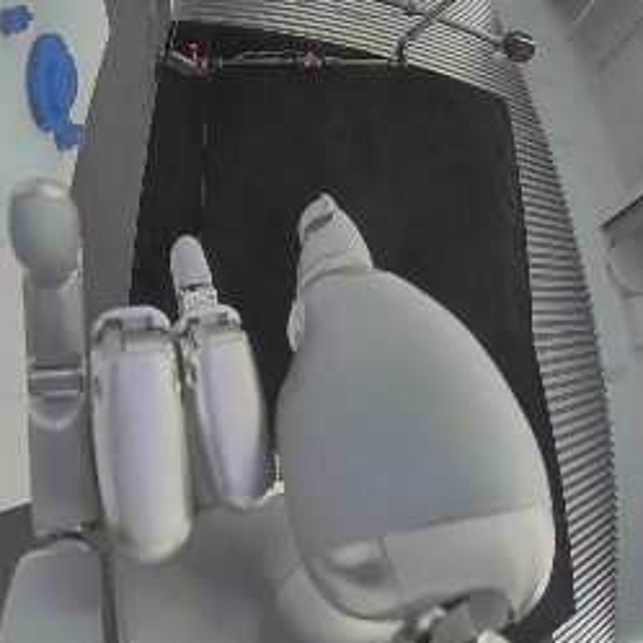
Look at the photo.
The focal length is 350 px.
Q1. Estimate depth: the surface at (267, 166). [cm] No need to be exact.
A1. 90 cm

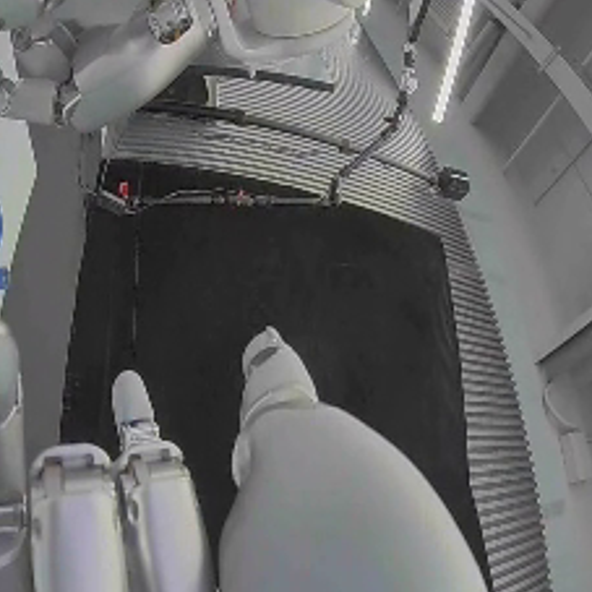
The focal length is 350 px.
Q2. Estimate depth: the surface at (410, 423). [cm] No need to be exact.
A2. 108 cm

